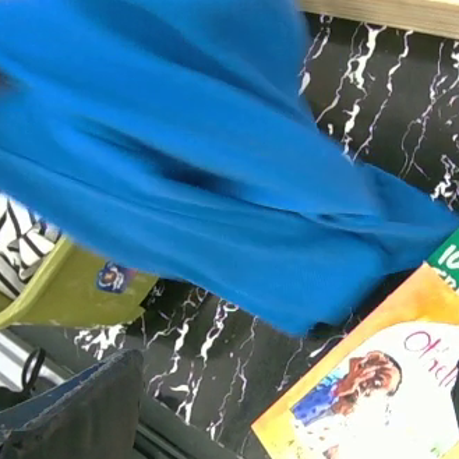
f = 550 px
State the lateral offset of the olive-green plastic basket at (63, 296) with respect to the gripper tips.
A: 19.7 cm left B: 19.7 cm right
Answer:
A
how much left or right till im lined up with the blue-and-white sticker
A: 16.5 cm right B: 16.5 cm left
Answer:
B
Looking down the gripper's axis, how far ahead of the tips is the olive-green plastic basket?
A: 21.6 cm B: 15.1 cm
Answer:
A
